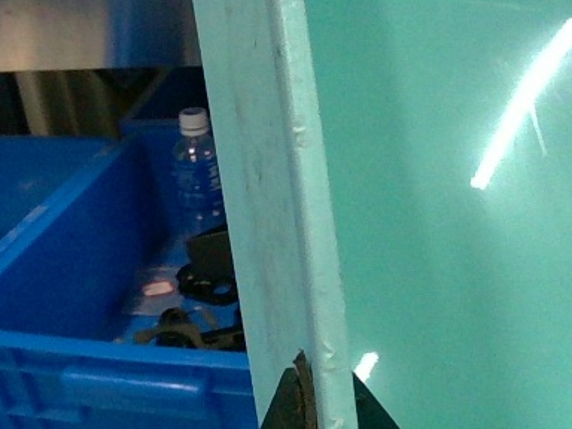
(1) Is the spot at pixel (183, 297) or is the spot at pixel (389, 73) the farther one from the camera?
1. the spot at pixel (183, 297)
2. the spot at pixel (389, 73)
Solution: 1
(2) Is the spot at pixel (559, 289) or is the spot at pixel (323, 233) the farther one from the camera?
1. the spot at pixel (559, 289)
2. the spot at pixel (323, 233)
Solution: 1
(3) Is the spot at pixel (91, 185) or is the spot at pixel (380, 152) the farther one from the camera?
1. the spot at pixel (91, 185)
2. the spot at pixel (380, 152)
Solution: 1
